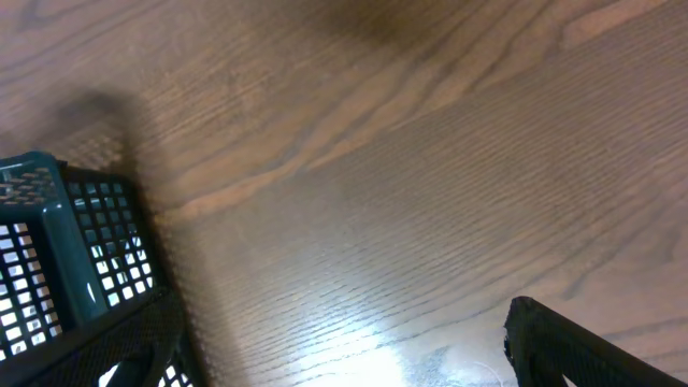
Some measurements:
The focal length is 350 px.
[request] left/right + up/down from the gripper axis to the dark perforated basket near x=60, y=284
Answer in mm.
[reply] 259 millimetres to the left; 138 millimetres down
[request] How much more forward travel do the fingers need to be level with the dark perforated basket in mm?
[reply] roughly 180 millimetres
